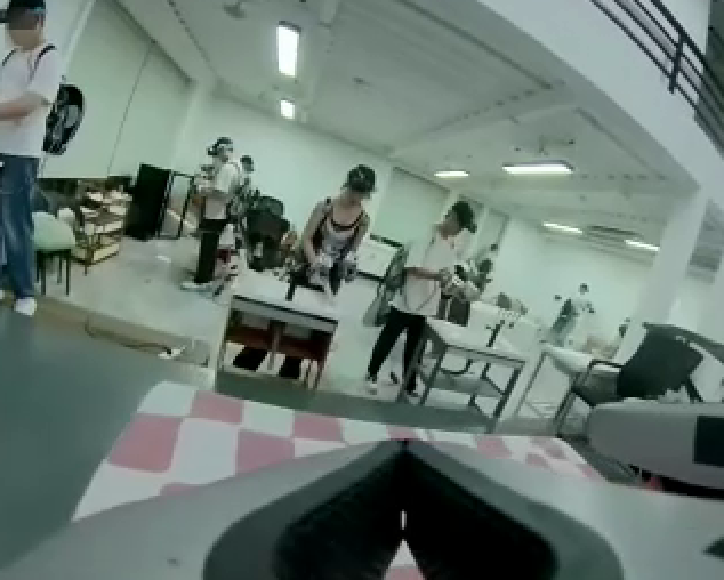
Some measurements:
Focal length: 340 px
If you stretched a string from the tablecloth at pixel (188, 435) straight to the surface at (375, 3), how long would it be? No need to be exact.
299 centimeters
Distance from camera: which is greater, the tablecloth at pixel (188, 435) or the surface at (163, 243)?
The surface at (163, 243)
what's the real distance the surface at (423, 250) to the surface at (706, 345)
No need to be exact.
217 centimeters
Which is closer: the surface at (222, 284), the surface at (423, 250)?
The surface at (423, 250)
